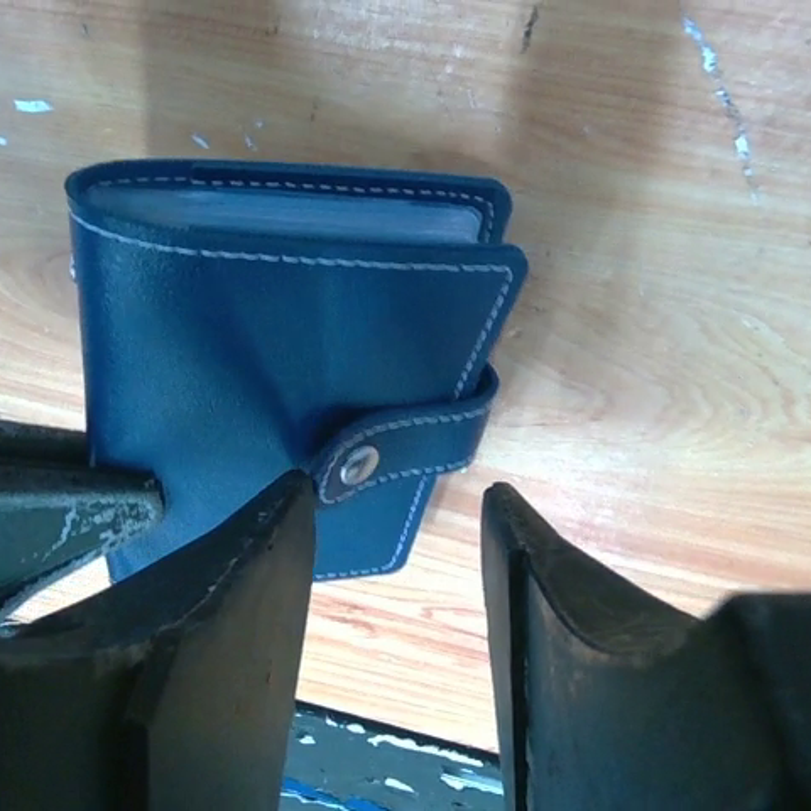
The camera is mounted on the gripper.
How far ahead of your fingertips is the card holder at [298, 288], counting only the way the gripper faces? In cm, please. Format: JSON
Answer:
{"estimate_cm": 0.6}
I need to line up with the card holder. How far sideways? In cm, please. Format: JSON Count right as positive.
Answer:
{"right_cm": -1.5}
